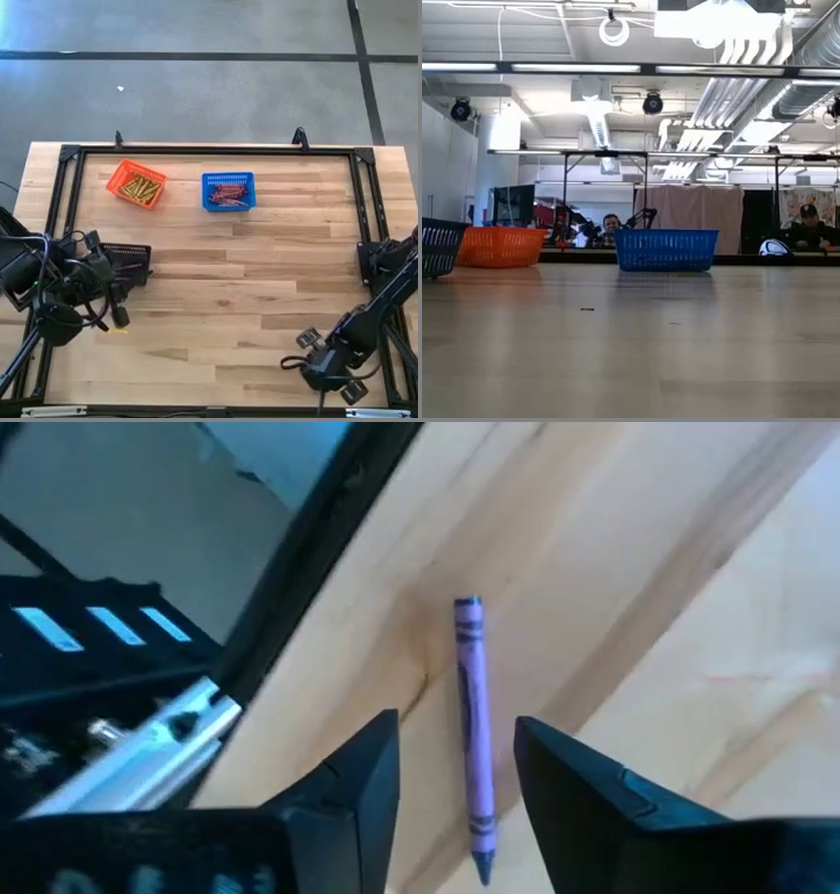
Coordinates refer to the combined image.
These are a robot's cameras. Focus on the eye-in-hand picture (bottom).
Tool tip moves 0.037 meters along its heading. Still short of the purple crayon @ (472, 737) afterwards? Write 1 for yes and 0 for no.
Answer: 0
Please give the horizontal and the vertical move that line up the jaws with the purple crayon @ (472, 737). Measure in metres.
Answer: right: 0.003, then down: 0.015
